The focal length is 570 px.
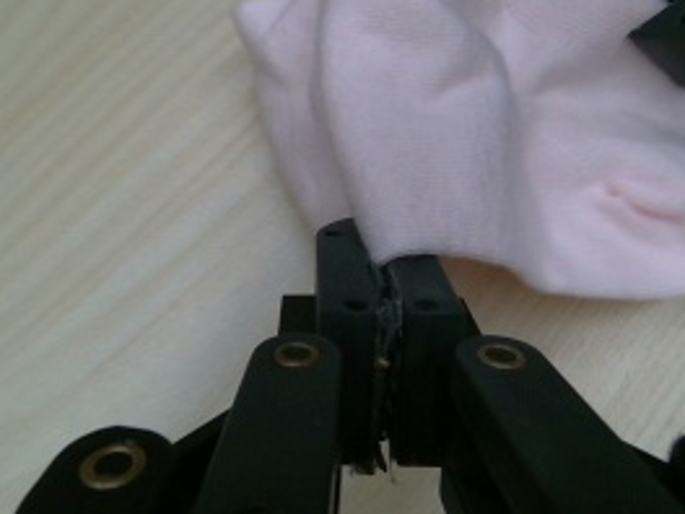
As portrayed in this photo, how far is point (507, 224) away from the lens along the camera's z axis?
9.3 centimetres

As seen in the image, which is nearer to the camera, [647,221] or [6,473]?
[647,221]

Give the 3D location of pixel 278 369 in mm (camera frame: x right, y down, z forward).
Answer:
(-8, 13, 68)

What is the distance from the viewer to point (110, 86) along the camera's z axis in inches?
6.30

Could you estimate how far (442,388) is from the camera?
78mm

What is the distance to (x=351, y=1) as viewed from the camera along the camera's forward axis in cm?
9.3

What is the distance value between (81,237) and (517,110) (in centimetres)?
11.0

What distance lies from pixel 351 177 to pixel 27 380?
96 mm

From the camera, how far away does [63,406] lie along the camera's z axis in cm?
13.0

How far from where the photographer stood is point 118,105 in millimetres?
158

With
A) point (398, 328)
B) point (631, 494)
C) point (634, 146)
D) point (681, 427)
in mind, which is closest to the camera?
point (631, 494)

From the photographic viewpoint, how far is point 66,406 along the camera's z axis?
130 mm

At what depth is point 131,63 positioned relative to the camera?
0.162m

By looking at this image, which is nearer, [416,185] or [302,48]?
[416,185]

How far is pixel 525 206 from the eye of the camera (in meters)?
0.100

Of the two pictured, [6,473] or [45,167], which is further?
[45,167]

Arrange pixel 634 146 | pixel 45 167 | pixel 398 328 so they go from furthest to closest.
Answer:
pixel 45 167 → pixel 634 146 → pixel 398 328

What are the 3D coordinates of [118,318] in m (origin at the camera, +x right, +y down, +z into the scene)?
(-0.055, 0.015, 0.137)

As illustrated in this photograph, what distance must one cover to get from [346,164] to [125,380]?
0.254ft

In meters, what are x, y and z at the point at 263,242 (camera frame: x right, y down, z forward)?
(-0.020, -0.004, 0.141)

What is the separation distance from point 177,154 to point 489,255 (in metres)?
0.095

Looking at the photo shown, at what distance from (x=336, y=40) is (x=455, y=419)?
0.207ft

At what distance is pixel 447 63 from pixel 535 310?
0.066 metres
